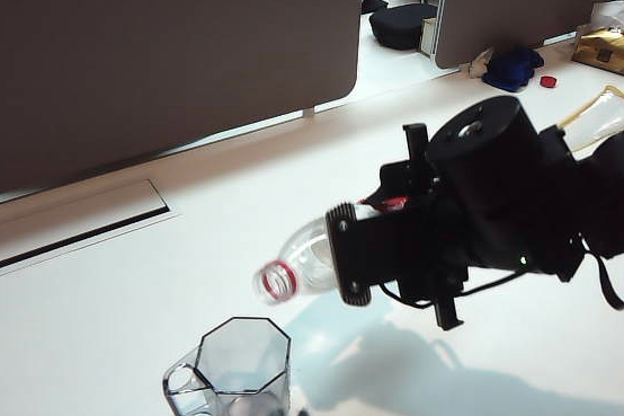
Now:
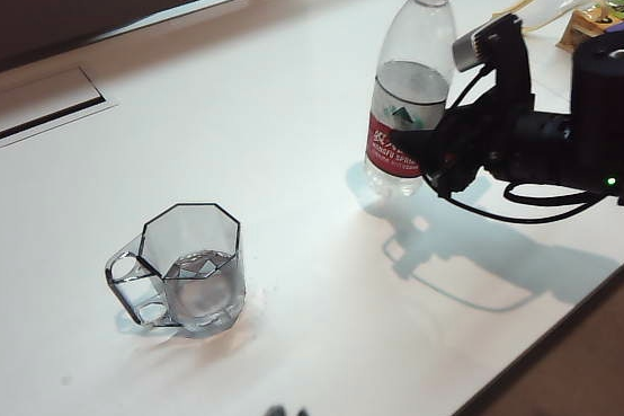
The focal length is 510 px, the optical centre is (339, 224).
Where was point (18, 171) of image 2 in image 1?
[86, 275]
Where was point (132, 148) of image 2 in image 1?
[190, 255]
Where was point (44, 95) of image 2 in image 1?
[116, 203]
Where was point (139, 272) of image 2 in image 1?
[194, 384]
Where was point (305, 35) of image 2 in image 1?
[353, 154]
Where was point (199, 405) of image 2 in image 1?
out of view
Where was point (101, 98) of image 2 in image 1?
[166, 208]
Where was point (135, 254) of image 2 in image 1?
[192, 365]
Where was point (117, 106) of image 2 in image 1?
[181, 216]
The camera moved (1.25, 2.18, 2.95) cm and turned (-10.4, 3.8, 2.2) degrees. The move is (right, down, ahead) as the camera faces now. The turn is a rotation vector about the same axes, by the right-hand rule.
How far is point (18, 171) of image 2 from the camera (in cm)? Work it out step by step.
In image 1: (86, 275)
Lens distortion: small
Corrected for the turn = (86, 275) rotated by (10.4, -3.8, -2.2) degrees = (44, 193)
Parallax in x = 44 - 18 = 26 px
Pixels from centre = 44 - 339 = -295 px
Depth = (focal length · move right - pixels from centre · move ahead) / parallax = (510 · 1.25 - (-295) · 2.95) / 26 = (637.5 - (-870.25)) / 26 = 1507.75 / 26 = 58.0 cm
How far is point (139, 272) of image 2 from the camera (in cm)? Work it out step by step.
In image 1: (194, 384)
Lens distortion: small
Corrected for the turn = (194, 384) rotated by (10.4, -3.8, -2.2) degrees = (168, 295)
Parallax in x = 168 - 139 = 29 px
Pixels from centre = 168 - 339 = -171 px
Depth = (focal length · move right - pixels from centre · move ahead) / parallax = (510 · 1.25 - (-171) · 2.95) / 29 = (637.5 - (-504.45)) / 29 = 1141.95 / 29 = 39.4 cm
